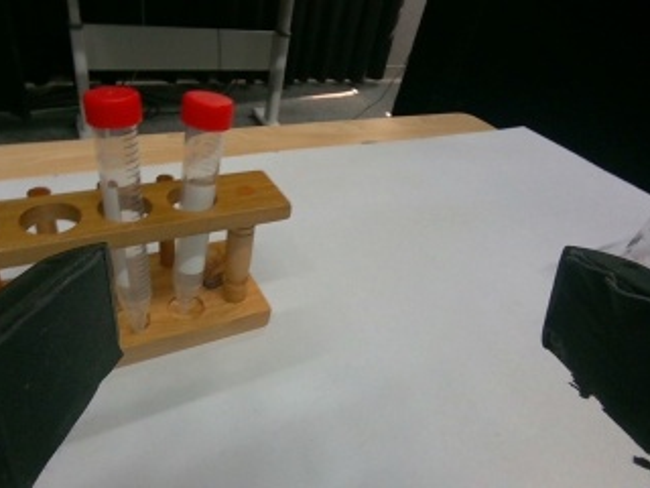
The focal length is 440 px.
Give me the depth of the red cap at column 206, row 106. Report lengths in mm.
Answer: 175 mm
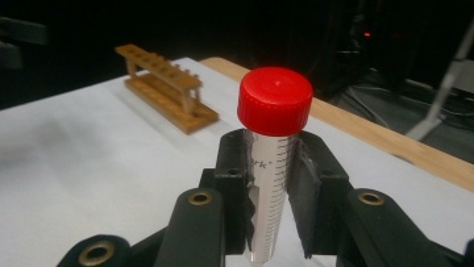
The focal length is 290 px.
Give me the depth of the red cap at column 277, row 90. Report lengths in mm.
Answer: 77 mm
